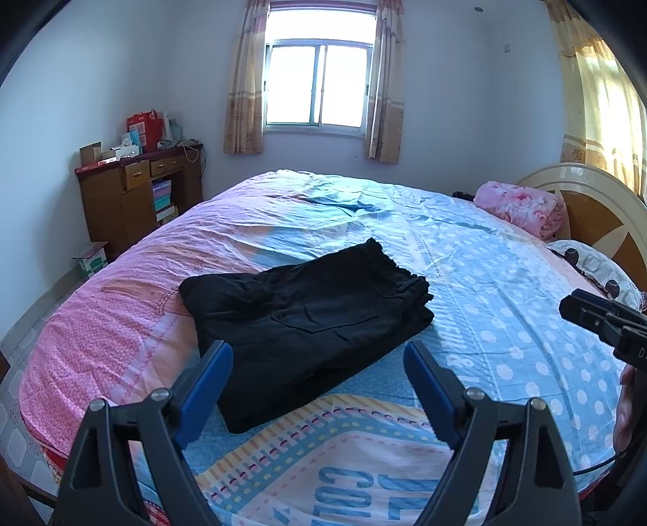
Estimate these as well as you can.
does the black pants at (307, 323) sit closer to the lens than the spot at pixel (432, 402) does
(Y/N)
N

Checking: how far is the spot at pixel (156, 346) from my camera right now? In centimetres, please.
approximately 23.5 cm

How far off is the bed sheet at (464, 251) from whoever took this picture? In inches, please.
approximately 22.1 in

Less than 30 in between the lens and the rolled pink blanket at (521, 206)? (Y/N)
N

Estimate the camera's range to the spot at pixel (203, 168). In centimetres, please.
approximately 206.3 cm

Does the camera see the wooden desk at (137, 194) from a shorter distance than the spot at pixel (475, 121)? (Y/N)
Y

